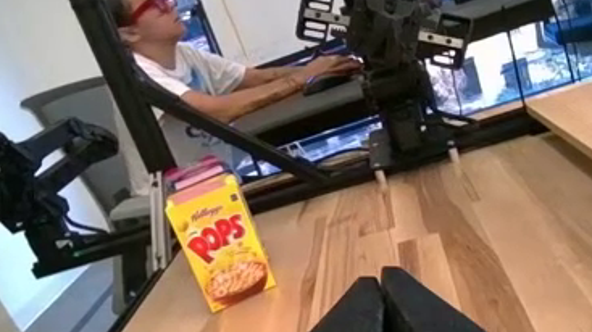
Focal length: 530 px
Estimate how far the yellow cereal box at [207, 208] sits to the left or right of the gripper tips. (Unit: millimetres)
Left 132 mm
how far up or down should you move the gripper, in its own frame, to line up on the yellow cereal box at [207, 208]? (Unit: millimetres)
Down 135 mm
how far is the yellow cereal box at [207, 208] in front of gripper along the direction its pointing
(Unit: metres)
0.384 m
